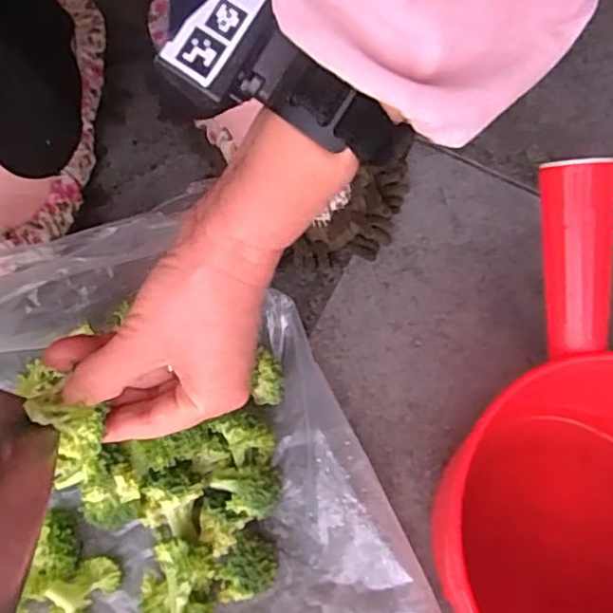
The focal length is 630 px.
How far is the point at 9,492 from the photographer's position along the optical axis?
24.9 cm

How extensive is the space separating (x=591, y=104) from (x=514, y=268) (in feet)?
0.518

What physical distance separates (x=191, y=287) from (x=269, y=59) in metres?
0.099

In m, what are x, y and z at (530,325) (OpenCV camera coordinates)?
(0.155, 0.013, 0.437)

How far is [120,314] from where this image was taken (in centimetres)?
37.3

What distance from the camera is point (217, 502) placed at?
1.206 feet

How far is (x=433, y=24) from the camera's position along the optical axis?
222 mm

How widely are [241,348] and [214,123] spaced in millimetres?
213

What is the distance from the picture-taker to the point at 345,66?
230 mm

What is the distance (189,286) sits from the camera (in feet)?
0.858

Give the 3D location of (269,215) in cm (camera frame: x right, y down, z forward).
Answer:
(-1.5, -3.6, 25.3)

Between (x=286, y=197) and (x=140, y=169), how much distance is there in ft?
0.822

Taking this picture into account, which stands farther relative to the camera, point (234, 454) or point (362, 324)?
point (362, 324)

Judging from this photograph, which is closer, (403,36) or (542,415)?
(403,36)

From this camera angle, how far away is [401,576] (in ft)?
1.178

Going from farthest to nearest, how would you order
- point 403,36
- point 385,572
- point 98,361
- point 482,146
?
point 482,146, point 385,572, point 98,361, point 403,36

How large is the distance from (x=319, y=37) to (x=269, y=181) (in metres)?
0.056

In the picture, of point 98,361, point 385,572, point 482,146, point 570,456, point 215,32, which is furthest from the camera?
point 482,146

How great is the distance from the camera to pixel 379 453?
1.324ft

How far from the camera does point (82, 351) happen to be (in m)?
0.304

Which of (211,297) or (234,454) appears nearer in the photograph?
(211,297)

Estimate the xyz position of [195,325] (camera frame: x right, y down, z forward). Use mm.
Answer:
(-47, 8, 267)

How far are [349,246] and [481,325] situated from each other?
0.107 metres
